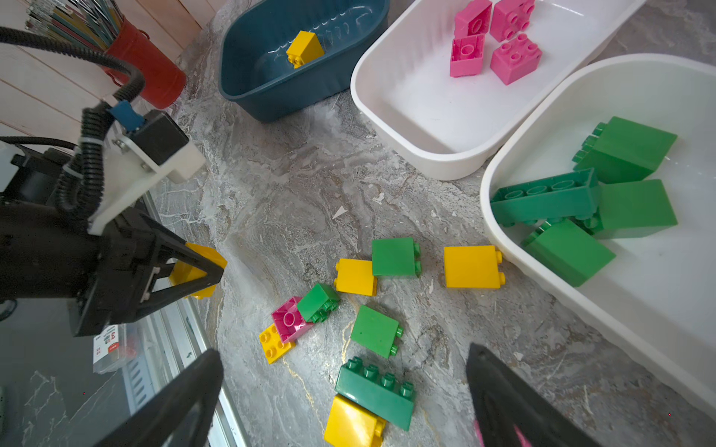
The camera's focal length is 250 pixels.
Q: If someone dragged the yellow cube at <471, 263> to the dark teal-blue rounded plastic tub at <319, 81>, would that drag bring the object closer to the camera or farther from it?
A: farther
Q: The yellow cube at <471, 263> is fixed in place; which horizontal direction should the dark teal-blue rounded plastic tub at <319, 81> be shifted to reach it?
A: right
Q: Should the robot move its gripper left or right to line up with the white plastic tub at <630, 291>?
A: right
Q: For the yellow cube at <471, 263> to reach the location of the pink cube at <515, 58>, what distances along the camera's left/right, up/down and forward/back are needed? Answer in inches.
A: right by 2.7 in, up by 7.3 in, forward by 1.8 in
